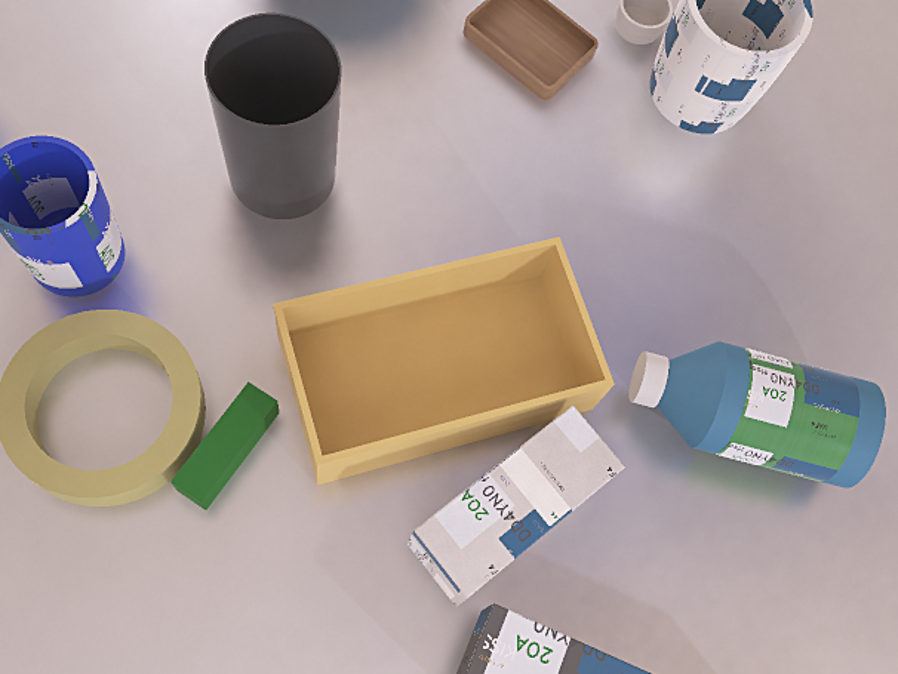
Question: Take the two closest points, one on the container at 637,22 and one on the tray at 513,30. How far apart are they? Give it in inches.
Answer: 0.9 inches

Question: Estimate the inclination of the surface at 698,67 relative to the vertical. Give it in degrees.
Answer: 1°

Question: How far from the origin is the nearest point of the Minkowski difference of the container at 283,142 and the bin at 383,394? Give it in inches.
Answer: 2.8 inches

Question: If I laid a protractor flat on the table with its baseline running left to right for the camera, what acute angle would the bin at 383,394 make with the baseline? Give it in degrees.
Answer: 17°

